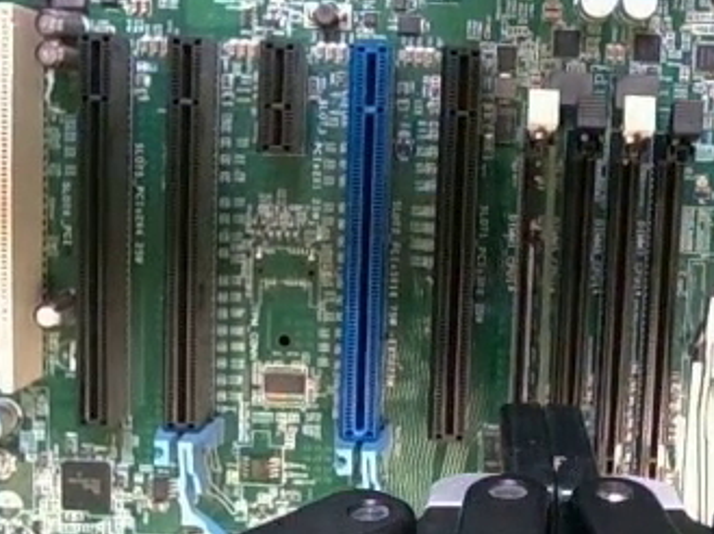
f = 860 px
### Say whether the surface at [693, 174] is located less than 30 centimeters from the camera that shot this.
yes

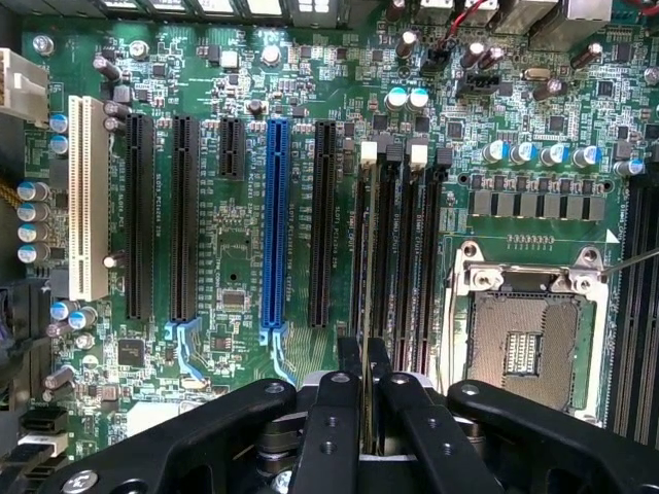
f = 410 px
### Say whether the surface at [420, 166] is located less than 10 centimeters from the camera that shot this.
no

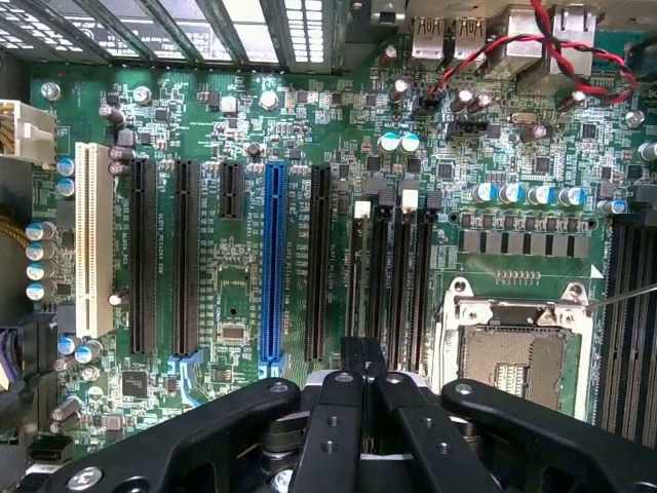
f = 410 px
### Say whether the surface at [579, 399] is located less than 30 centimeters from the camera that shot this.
yes

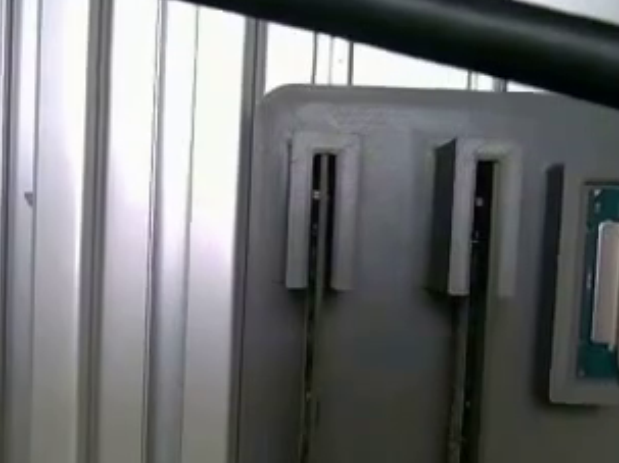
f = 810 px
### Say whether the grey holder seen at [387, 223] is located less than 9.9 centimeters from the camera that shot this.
no

